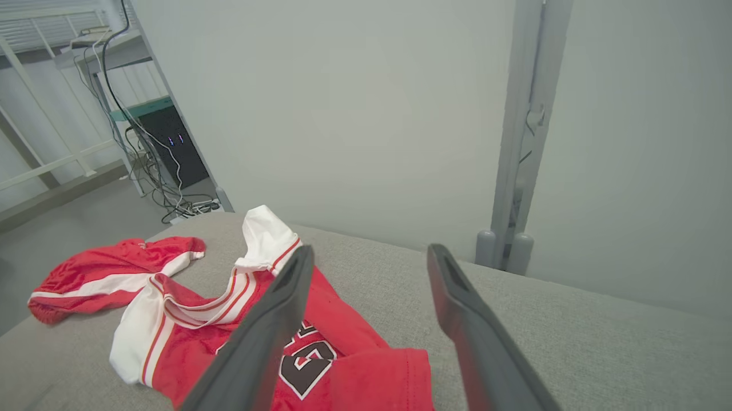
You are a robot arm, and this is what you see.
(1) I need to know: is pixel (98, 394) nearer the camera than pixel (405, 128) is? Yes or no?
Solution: Yes.
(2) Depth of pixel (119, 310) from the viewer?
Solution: Around 0.371 meters.
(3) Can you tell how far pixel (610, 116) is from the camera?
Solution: Around 0.389 meters.
